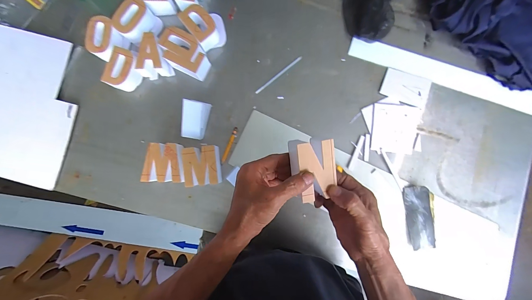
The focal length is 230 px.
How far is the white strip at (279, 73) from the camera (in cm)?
53.9
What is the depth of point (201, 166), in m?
0.486
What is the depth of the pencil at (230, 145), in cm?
52.4
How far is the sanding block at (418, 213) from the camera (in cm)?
50.9
